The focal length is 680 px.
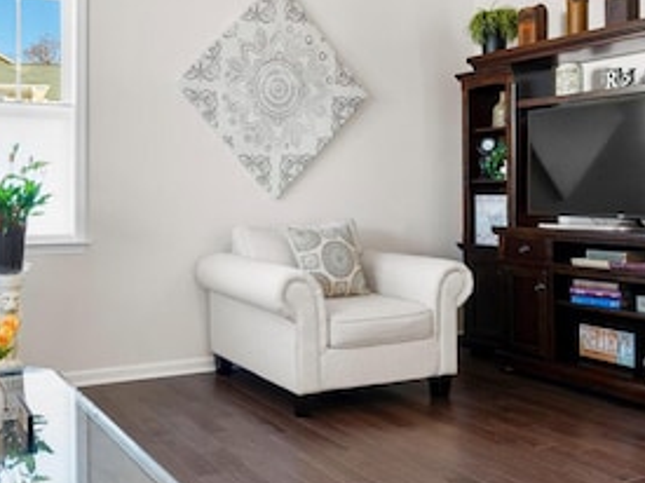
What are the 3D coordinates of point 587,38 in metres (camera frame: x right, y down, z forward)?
(1.38, -1.12, 4.10)

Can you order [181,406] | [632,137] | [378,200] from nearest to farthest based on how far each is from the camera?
[181,406], [632,137], [378,200]

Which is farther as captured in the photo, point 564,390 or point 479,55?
point 479,55

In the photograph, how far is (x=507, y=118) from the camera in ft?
14.8

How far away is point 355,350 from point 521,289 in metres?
1.31

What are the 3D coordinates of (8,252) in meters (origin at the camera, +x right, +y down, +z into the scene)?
(-1.42, 0.05, 2.88)

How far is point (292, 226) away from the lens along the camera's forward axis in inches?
161

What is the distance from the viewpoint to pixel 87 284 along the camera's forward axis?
3.58 m

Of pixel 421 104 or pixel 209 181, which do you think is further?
pixel 421 104

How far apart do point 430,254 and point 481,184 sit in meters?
0.60

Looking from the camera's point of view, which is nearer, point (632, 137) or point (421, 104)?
point (632, 137)

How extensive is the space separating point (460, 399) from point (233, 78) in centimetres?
215

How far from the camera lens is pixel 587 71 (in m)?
4.52

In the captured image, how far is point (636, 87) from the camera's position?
406 centimetres

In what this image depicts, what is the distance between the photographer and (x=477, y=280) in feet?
15.3

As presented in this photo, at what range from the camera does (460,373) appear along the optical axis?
14.3 ft

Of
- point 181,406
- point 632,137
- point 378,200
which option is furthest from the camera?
point 378,200

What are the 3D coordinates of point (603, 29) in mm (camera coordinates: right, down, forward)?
(1425, -1137, 4016)

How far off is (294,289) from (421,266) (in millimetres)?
854

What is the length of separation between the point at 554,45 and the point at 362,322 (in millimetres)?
2025

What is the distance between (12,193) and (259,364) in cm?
152

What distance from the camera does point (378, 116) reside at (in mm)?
4697

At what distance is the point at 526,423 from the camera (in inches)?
138
